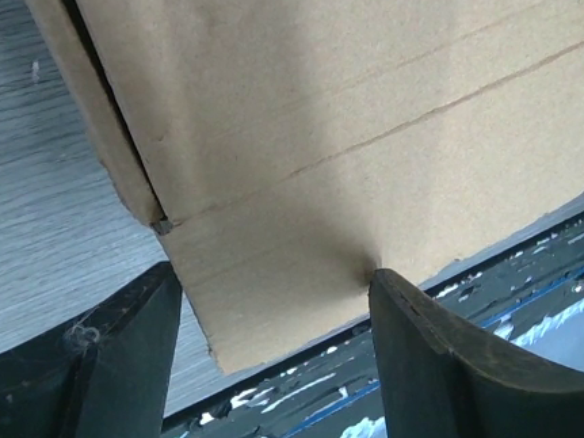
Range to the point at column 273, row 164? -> 0.116 meters
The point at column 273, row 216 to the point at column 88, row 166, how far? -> 0.077 meters
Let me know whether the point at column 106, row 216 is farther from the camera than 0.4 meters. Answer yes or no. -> no
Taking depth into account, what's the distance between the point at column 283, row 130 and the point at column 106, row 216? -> 0.095 meters
